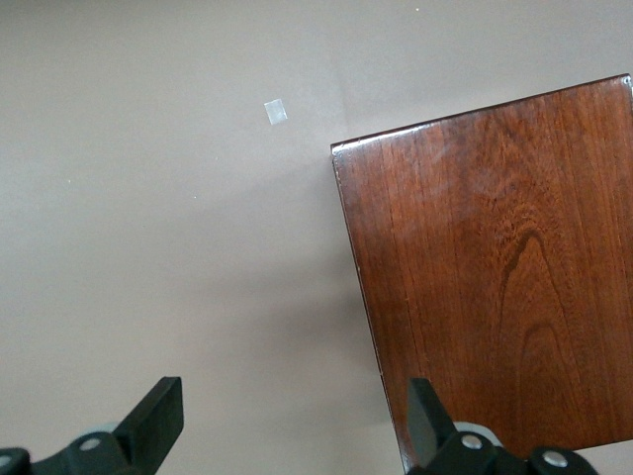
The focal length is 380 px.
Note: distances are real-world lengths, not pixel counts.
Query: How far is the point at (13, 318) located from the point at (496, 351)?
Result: 0.673 m
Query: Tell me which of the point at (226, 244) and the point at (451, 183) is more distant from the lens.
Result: the point at (226, 244)
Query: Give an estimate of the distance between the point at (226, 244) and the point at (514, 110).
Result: 0.399 m
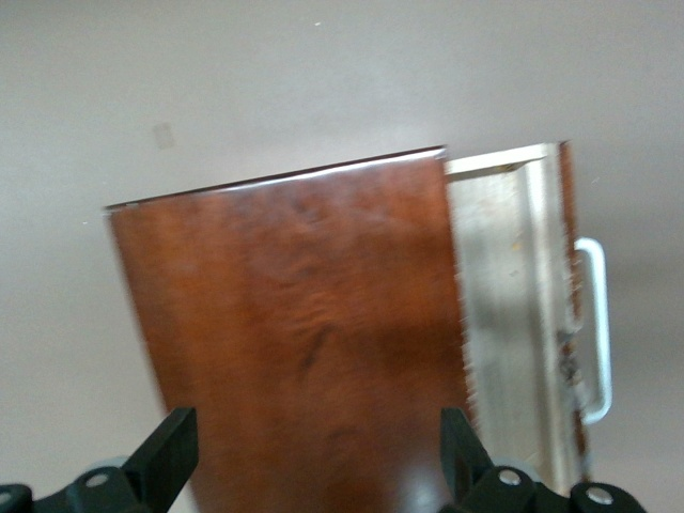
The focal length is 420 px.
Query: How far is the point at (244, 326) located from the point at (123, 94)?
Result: 0.369 m
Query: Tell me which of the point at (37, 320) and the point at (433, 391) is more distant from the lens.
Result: the point at (37, 320)
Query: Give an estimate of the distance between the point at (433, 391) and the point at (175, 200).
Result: 0.240 m
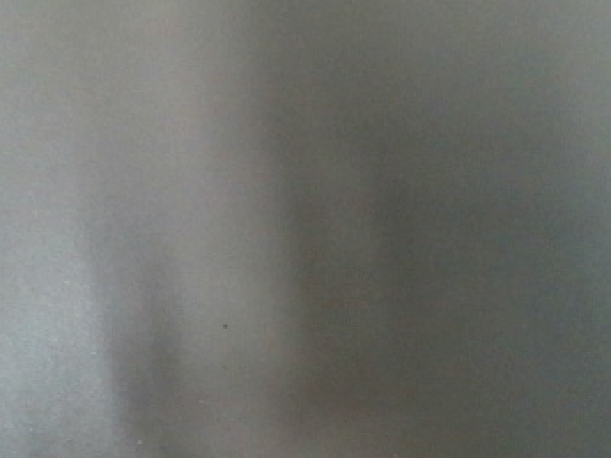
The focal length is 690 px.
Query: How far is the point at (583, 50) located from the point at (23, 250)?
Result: 0.234 m
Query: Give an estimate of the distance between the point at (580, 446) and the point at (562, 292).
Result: 0.064 m
